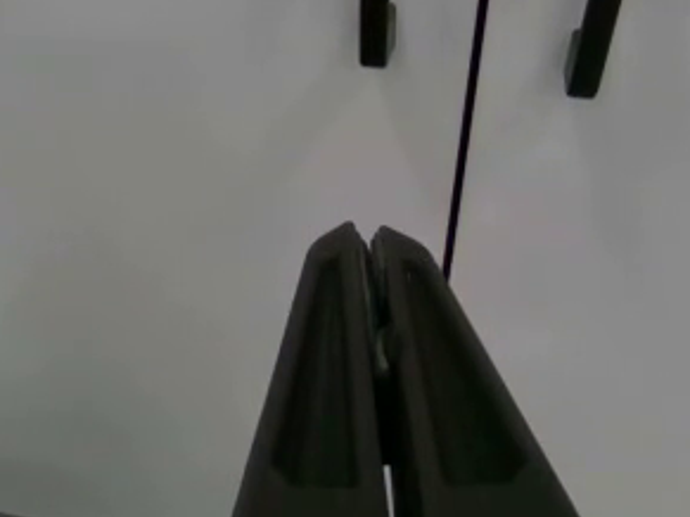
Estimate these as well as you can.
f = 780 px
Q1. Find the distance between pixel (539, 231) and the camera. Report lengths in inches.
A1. 13.7 inches

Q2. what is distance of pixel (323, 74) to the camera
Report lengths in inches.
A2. 12.5 inches

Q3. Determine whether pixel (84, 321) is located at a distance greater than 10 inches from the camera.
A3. yes

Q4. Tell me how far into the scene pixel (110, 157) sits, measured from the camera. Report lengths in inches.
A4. 14.5 inches

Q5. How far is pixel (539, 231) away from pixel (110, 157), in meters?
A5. 0.204 meters

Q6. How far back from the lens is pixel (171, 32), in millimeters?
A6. 318 millimeters

